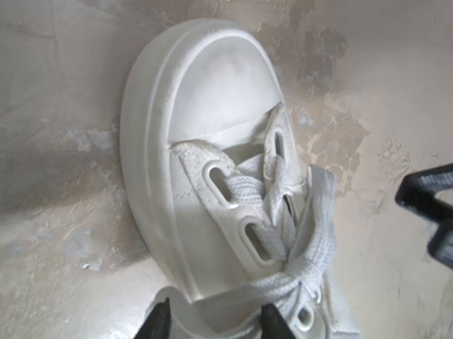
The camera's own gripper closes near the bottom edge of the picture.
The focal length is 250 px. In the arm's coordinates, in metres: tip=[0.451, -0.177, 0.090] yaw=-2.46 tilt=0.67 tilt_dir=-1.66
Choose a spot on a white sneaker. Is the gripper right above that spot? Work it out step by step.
White sneaker: at (233, 210)
Going straight down, the gripper lands at: (178, 285)
Offset right in the picture ≈ 0.021 m
Offset up in the picture ≈ 0.035 m
Picture right, in the arm's axes = (cos(yaw), sin(yaw)) = (cos(-2.46), sin(-2.46)) = (-0.777, -0.630)
Picture up, in the arm's axes = (-sin(yaw), cos(yaw)) = (0.630, -0.777)
Move = offset right · picture right + offset up · picture up = 0.021 · (-0.777, -0.630) + 0.035 · (0.630, -0.777) = (0.006, -0.040) m
Target = tip + move = (0.451, -0.177) + (0.006, -0.040) = (0.457, -0.217) m
Distance to move = √(0.006² + (-0.040)²) = 0.040 m
Lined up (within 0.02 m)? 0.040 ≥ 0.02, so no
